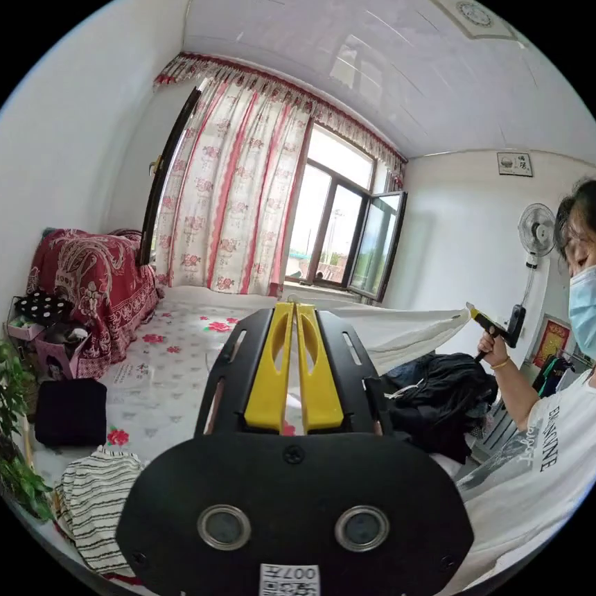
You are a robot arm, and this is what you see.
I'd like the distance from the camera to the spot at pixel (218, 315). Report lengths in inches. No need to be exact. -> The camera is 65 in from the spot at pixel (218, 315).
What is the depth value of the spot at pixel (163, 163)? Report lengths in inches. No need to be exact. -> Its depth is about 36 in.
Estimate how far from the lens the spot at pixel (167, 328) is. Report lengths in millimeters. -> Looks like 1159 mm.
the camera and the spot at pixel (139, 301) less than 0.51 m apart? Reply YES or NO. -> NO
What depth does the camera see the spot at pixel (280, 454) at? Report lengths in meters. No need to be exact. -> 0.04 m from the camera.
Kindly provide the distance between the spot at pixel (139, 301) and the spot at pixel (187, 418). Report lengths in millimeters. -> My estimate is 915 mm.
